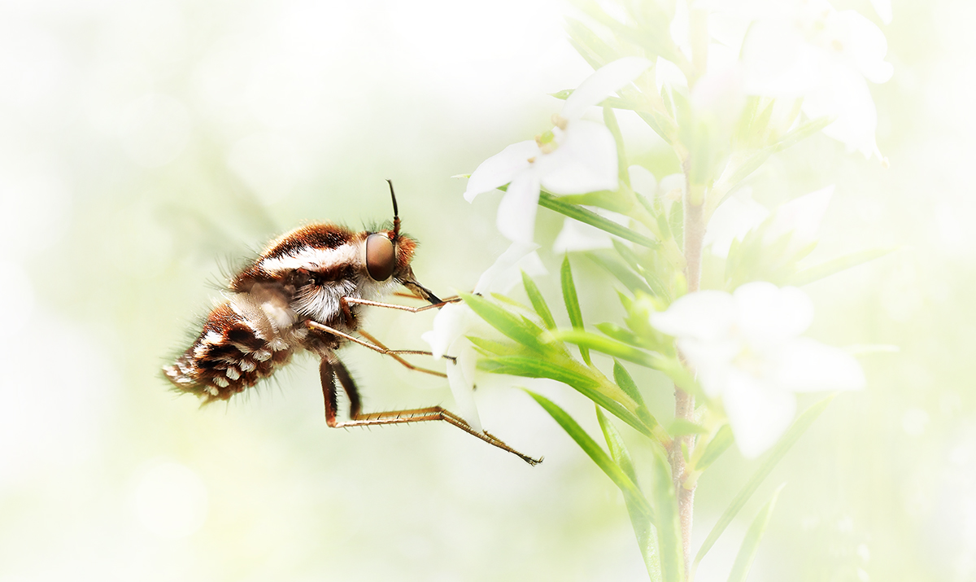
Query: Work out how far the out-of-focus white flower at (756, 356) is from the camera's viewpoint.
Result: 0.027 m
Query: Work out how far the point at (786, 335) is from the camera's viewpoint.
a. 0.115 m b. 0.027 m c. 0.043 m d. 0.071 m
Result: b. 0.027 m
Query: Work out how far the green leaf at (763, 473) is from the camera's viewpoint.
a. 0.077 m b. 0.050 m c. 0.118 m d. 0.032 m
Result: d. 0.032 m
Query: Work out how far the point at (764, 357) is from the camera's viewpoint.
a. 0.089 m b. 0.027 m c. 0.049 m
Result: b. 0.027 m
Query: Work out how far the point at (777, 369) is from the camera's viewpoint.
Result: 0.026 m
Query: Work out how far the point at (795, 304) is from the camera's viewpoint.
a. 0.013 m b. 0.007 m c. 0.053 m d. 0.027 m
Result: d. 0.027 m
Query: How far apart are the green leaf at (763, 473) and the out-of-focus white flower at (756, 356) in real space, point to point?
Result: 0.008 m
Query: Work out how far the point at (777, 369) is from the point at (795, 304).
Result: 0.003 m
